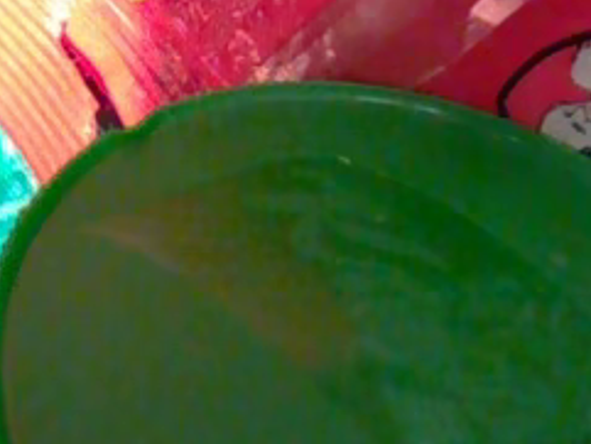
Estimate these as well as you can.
Depth-wise, of pixel (153,11) and pixel (194,410), the nearer is pixel (194,410).
Depth-wise, of pixel (143,45) and pixel (579,283), the nearer is pixel (579,283).
From pixel (143,45) to pixel (153,11) it is 0.2 inches.
From where the picture was taken, pixel (418,150) is about 3.0 inches away.
Relative to the camera, pixel (11,347) sits at a depth of 2.5 inches.
Pixel (11,347) and pixel (413,222) sit about 1.4 inches from each other.
